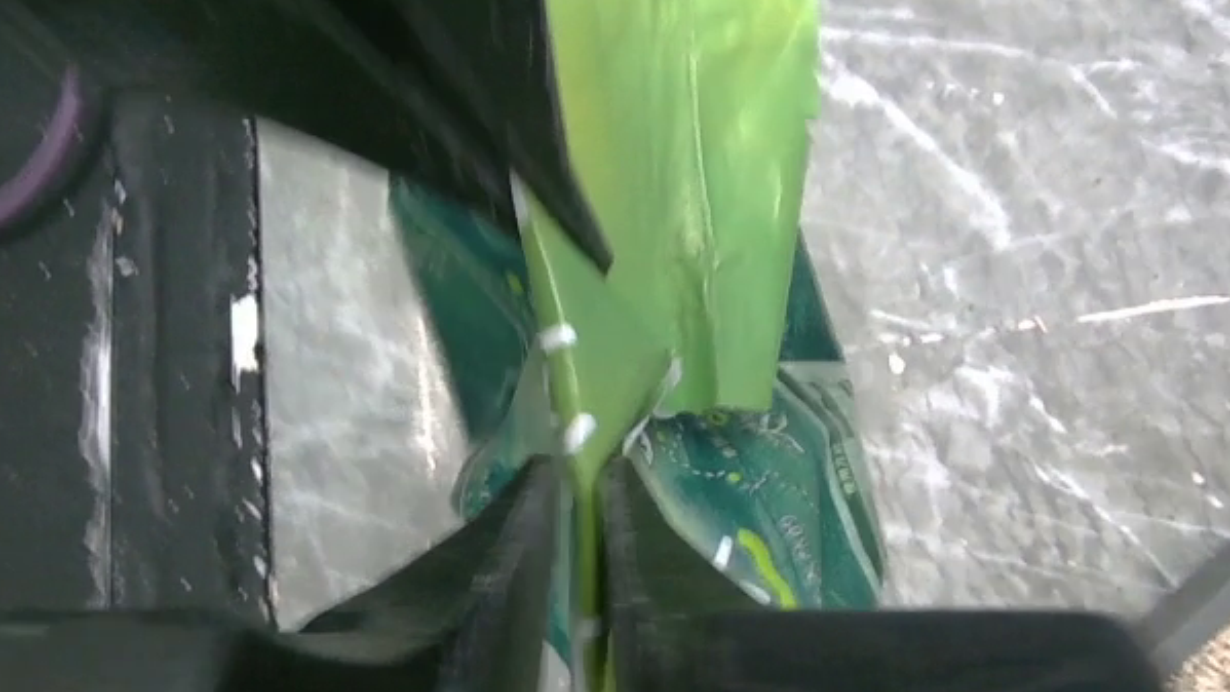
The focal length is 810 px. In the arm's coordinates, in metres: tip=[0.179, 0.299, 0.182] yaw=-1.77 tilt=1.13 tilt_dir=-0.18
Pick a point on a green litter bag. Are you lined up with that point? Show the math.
Green litter bag: at (688, 362)
Where the gripper would land if it went straight down: (578, 477)
Error right in the image ≈ 0.022 m
Error up in the image ≈ 0.030 m
Image right, in the arm's axes = (cos(yaw), sin(yaw)) = (cos(-1.77), sin(-1.77)) = (-0.198, -0.980)
Image up, in the arm's axes = (-sin(yaw), cos(yaw)) = (0.980, -0.198)
Move = error right × image right + error up × image up = 0.022 × (-0.198, -0.980) + 0.030 × (0.980, -0.198) = (0.025, -0.028) m
New position = tip + move = (0.179, 0.299) + (0.025, -0.028) = (0.204, 0.271) m
Length of the move = √(0.025² + (-0.028)²) = 0.038 m
Lined up (within 0.02 m)? 0.038 ≥ 0.02, so no
